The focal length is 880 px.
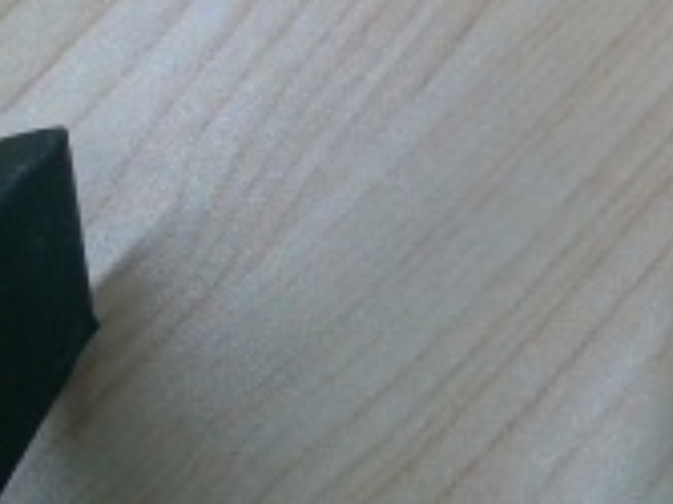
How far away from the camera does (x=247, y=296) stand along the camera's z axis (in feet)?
0.339

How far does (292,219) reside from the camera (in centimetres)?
10.6

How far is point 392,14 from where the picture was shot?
11.5 cm

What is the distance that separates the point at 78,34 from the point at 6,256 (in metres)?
0.048

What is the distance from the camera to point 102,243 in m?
0.106

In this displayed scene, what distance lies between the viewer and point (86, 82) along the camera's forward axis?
114 millimetres

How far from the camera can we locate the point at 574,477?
9.5 cm

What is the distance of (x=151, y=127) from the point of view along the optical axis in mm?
111

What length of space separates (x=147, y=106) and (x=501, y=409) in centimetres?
5.8

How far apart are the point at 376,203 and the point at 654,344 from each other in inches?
1.43

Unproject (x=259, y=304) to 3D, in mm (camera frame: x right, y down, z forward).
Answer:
(-9, 6, 103)

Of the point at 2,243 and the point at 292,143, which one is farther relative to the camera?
the point at 292,143

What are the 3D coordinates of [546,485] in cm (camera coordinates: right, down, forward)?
(2.3, 2.5, 9.5)

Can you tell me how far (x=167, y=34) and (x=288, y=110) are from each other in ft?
0.066

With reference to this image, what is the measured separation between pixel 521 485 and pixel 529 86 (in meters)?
0.050

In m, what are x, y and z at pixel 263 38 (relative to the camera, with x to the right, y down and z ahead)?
(-0.009, -0.028, 0.115)

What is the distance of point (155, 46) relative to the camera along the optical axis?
115 millimetres

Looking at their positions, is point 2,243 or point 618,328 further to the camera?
point 618,328

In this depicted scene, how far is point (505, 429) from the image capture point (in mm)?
97

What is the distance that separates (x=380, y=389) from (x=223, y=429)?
0.018 m
